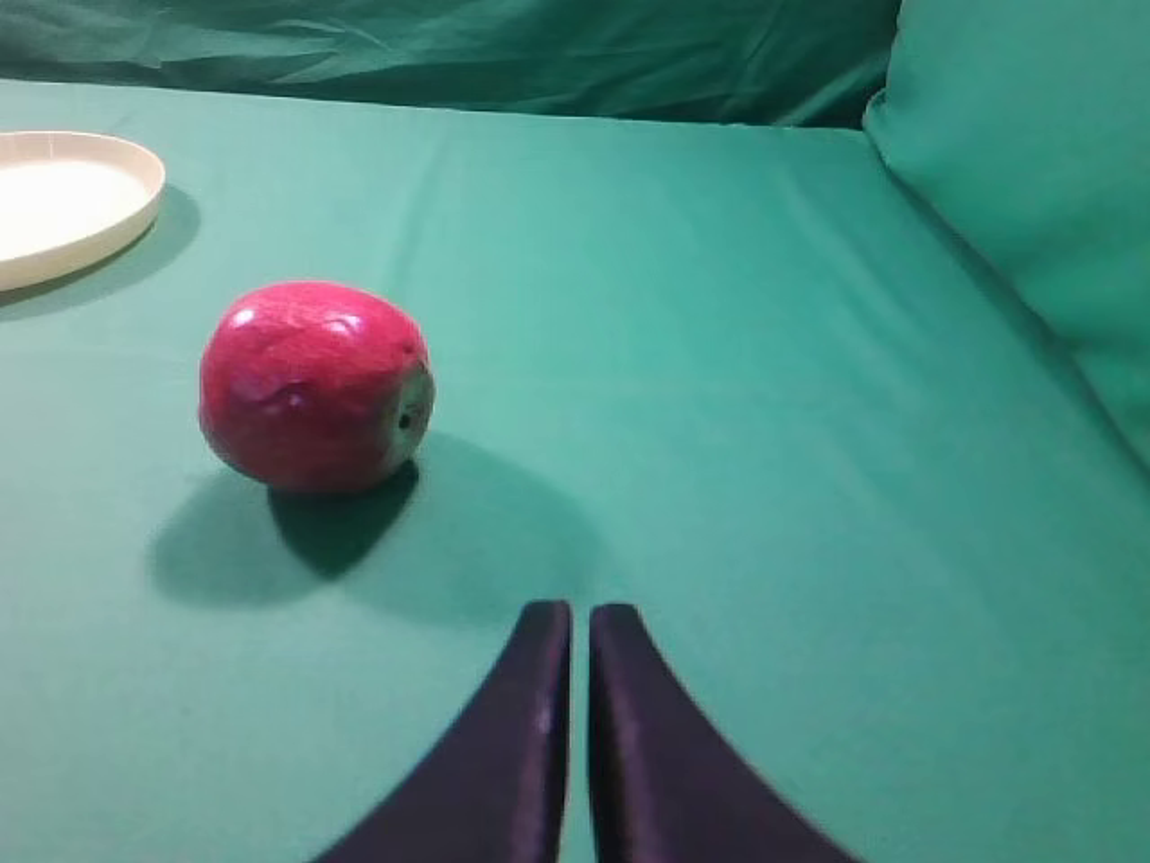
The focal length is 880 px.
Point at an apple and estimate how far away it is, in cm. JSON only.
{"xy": [317, 387], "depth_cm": 28.9}
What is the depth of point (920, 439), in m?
0.381
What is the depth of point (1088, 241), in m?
0.405
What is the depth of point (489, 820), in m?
0.071
